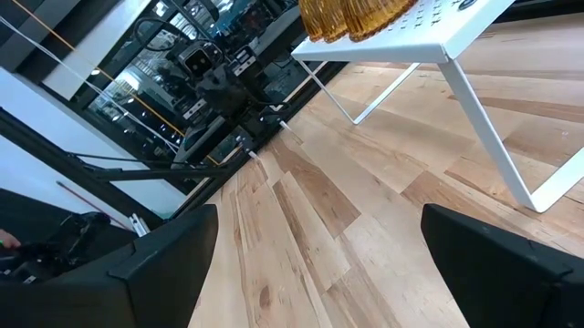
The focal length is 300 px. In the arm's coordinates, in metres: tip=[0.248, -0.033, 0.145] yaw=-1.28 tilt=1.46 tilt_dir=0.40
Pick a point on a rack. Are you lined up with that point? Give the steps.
Rack: pixel (429, 37)
Spot straight below the gripper: below the image
Error right in the image ≈ 0.081 m
Error up in the image ≈ 0.089 m
Image right, in the arm's axes = (cos(yaw), sin(yaw)) = (cos(-1.28), sin(-1.28)) = (0.287, -0.958)
Image up, in the arm's axes = (-sin(yaw), cos(yaw)) = (0.958, 0.287)
Move = error right × image right + error up × image up = 0.081 × (0.287, -0.958) + 0.089 × (0.958, 0.287) = (0.109, -0.052) m
New position = tip + move = (0.248, -0.033) + (0.109, -0.052) = (0.357, -0.085) m
Distance to move = √(0.109² + (-0.052)²) = 0.121 m
Lined up (within 0.02 m)? 0.121 ≥ 0.02, so no
